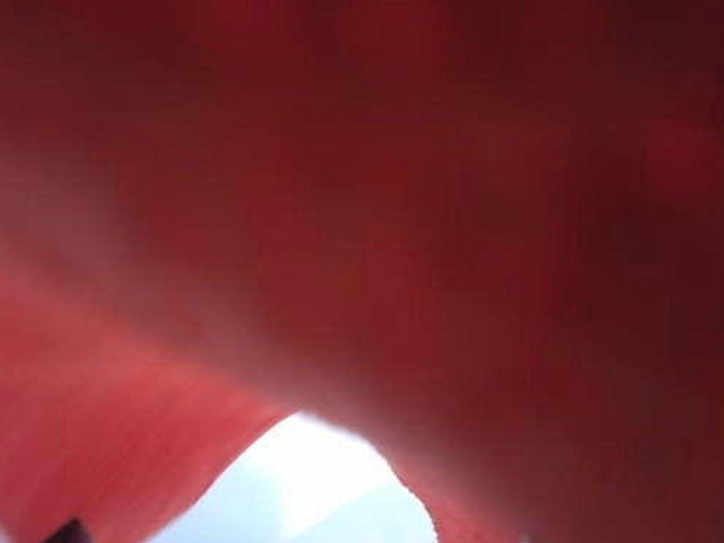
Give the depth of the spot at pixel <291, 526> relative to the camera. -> 29.4 cm
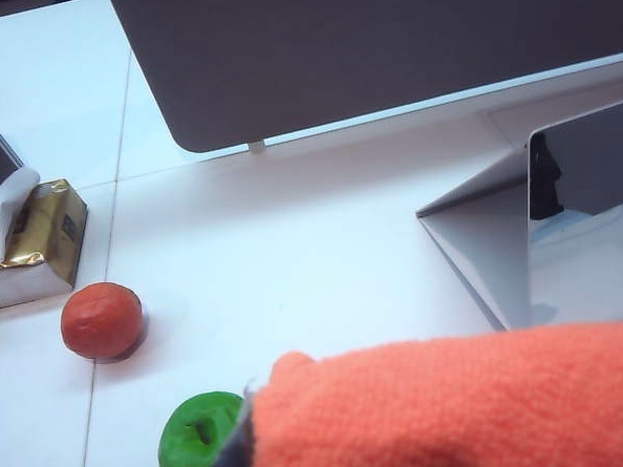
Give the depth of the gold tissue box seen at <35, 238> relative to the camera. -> 53.4 cm
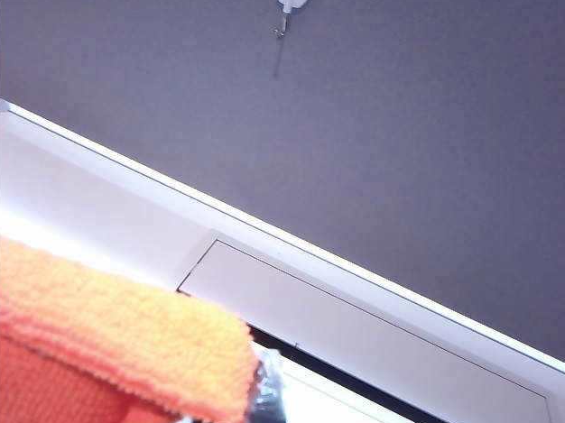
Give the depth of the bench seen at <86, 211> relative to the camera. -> 42.1 cm
